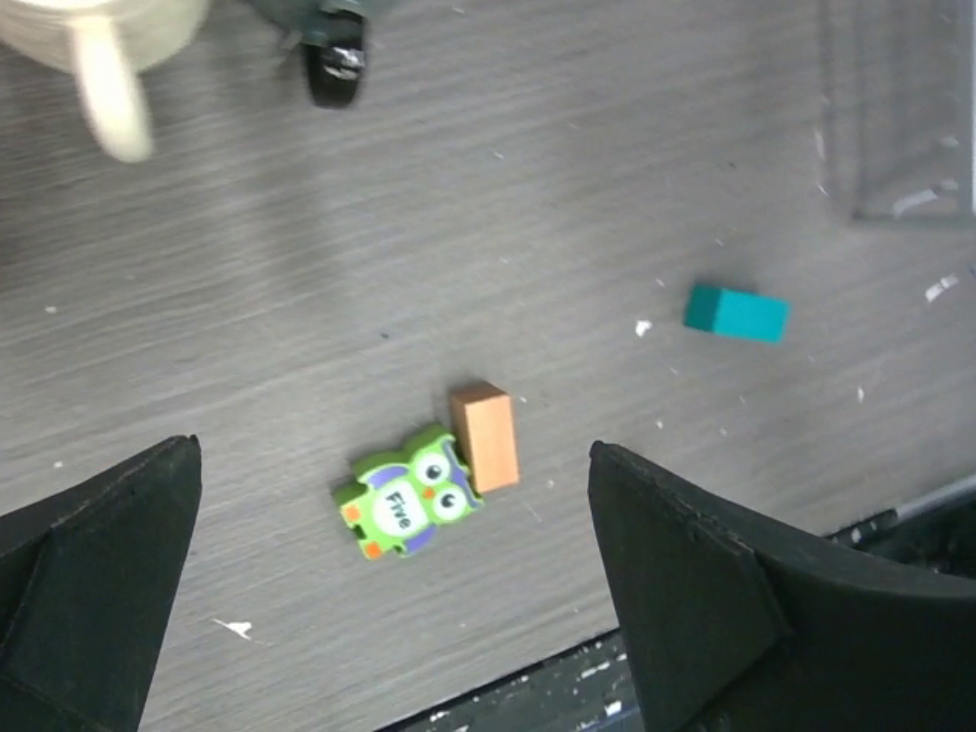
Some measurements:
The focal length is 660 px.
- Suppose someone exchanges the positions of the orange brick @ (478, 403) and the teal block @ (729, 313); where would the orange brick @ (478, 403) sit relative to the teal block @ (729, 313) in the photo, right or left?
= right
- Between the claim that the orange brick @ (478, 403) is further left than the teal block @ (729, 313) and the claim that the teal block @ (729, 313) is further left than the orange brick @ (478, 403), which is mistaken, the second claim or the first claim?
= the second claim
